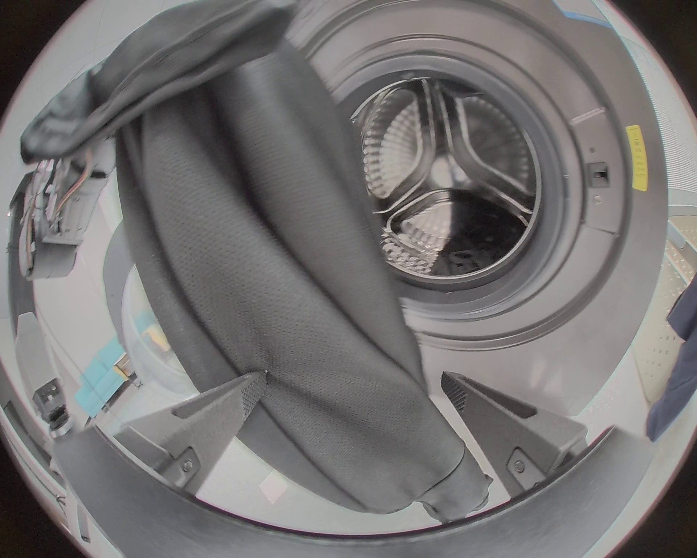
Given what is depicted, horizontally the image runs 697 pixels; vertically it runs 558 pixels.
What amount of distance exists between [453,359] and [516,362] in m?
0.106

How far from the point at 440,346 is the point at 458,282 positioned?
0.366ft

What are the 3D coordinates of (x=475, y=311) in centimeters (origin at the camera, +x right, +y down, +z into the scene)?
(16.2, 4.4, 21.5)

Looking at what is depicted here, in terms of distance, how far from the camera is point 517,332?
0.622 feet

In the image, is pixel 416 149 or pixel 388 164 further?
pixel 388 164

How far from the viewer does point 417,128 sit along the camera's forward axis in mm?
340

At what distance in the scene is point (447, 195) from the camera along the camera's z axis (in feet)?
1.321

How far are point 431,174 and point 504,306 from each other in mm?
340

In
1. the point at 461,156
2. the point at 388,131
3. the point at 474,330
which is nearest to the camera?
the point at 474,330

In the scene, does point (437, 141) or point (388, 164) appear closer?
point (437, 141)

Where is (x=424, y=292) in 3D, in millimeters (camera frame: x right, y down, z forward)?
(122, 24, 297)

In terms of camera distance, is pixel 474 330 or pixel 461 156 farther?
pixel 461 156

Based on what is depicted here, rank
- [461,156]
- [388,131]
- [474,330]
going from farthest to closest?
[388,131]
[461,156]
[474,330]

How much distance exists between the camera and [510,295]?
0.566 feet

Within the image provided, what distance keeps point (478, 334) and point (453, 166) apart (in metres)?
0.349

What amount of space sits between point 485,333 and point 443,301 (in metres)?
0.077

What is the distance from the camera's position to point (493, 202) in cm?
35.1

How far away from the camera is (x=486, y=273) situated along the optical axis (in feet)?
0.789

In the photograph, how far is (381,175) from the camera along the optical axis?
18.83 inches

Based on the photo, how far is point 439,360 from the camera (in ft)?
1.022

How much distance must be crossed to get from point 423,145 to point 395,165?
0.313 feet

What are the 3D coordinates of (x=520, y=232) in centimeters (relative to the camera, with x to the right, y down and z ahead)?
(40.2, -10.7, 34.4)

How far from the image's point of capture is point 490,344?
0.224 m
